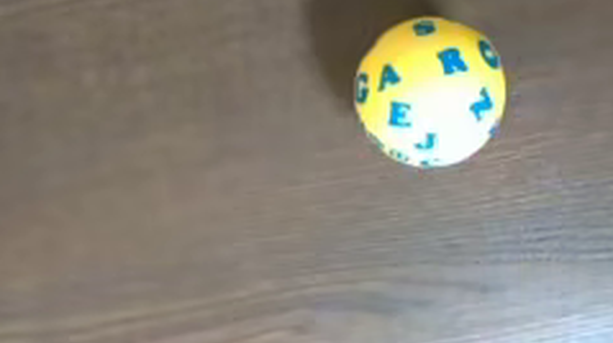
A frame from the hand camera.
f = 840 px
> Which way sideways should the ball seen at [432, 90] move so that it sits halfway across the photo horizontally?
Left.
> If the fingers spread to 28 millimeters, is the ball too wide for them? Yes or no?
Yes.
